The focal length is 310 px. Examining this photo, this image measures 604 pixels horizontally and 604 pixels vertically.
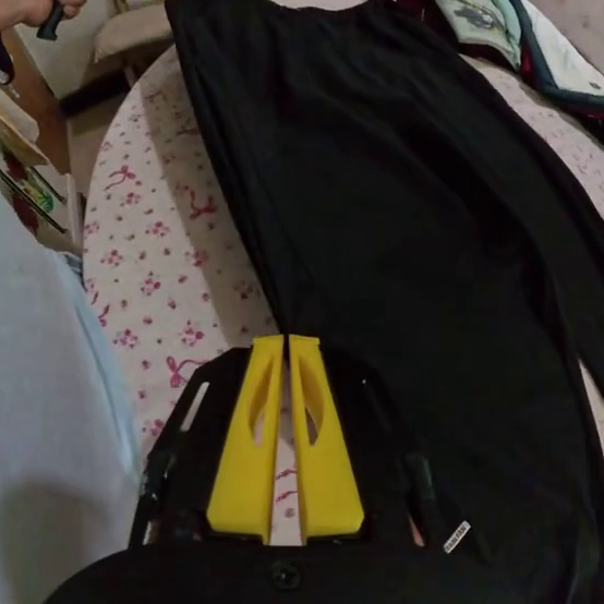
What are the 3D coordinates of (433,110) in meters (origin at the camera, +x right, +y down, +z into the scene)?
(0.150, -0.221, 0.300)

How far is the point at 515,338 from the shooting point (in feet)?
0.729

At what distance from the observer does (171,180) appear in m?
0.241

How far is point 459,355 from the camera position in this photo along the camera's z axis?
210 millimetres

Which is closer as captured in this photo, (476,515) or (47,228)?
(476,515)

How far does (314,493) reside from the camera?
6.0 cm

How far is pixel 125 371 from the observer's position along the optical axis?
18.8 cm

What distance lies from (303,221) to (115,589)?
0.228 metres

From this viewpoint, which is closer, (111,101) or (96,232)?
(96,232)

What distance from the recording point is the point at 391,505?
0.186 feet

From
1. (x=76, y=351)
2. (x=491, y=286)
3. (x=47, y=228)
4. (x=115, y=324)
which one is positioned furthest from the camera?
(x=47, y=228)

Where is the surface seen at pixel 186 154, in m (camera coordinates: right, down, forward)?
(-0.102, -0.136, 0.251)

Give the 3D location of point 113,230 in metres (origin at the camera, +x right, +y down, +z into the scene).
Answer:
(-0.153, -0.063, 0.221)

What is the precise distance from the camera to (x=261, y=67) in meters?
0.280

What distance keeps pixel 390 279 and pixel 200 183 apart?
17.3 centimetres

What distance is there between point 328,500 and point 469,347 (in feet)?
0.650

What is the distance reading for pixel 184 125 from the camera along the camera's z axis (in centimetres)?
26.4

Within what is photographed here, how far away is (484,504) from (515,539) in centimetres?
5.5

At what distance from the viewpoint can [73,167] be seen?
1010mm

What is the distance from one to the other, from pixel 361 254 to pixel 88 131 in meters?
1.519

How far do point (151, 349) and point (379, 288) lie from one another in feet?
0.554

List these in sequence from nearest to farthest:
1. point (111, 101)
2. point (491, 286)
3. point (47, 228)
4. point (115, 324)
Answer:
point (115, 324) → point (491, 286) → point (47, 228) → point (111, 101)

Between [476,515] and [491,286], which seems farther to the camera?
[491,286]
